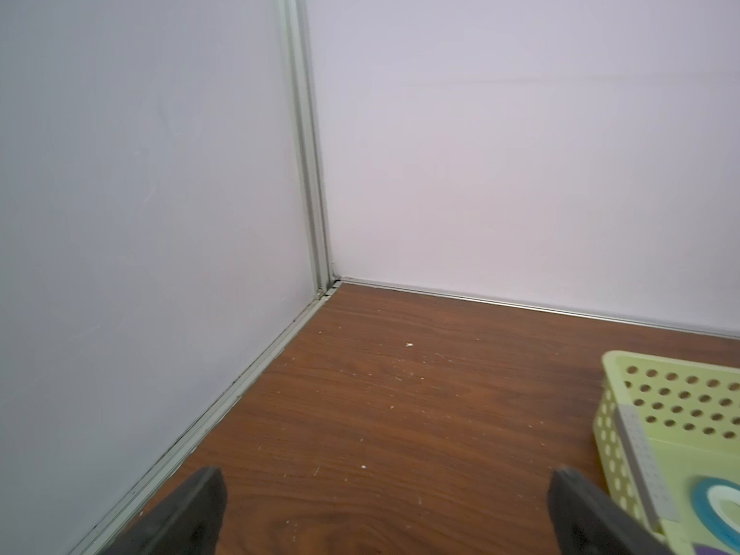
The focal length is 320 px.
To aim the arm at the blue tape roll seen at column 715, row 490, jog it 26.6 cm to the right and 16.6 cm down.
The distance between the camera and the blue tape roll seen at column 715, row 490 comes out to 26.1 cm.
